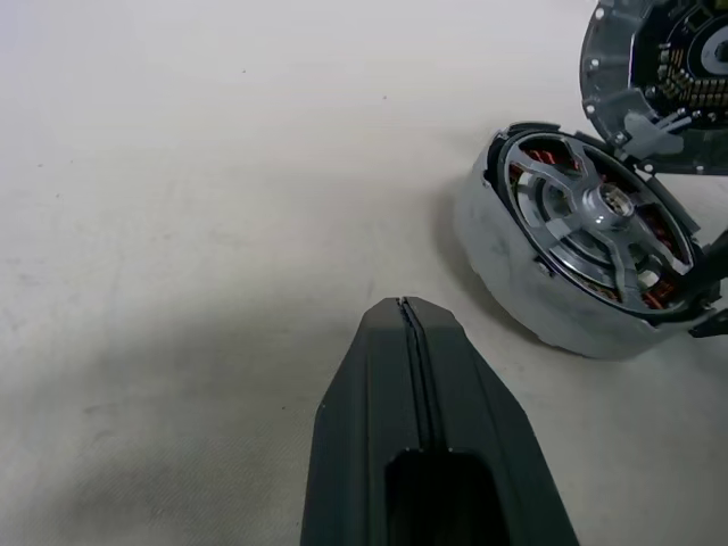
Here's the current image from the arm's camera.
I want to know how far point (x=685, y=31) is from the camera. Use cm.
14.3 cm

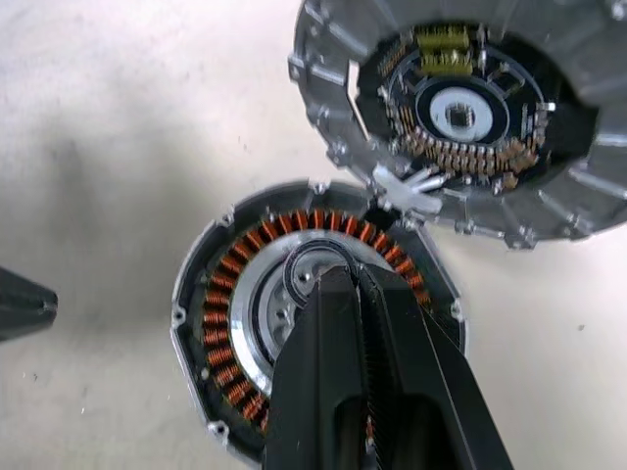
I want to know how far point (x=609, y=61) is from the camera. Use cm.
6.9 cm

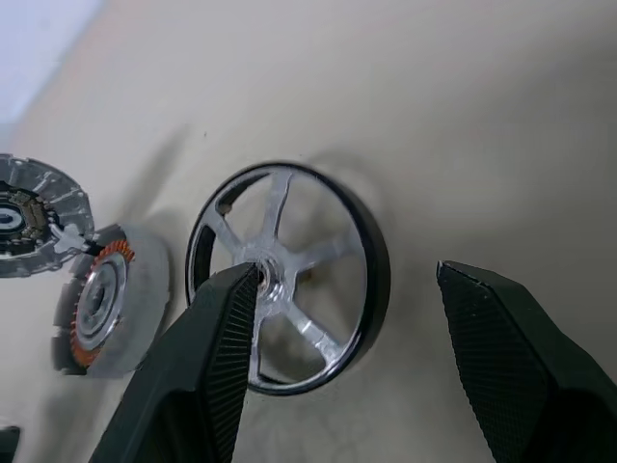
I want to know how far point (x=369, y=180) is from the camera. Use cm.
14.6 cm

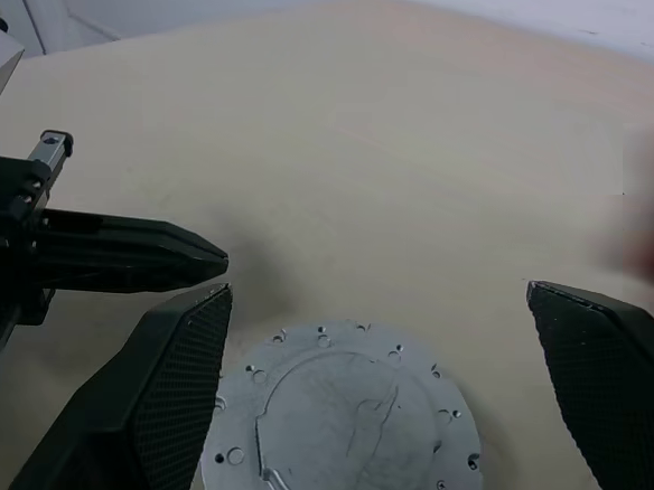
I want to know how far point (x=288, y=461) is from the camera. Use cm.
14.0 cm

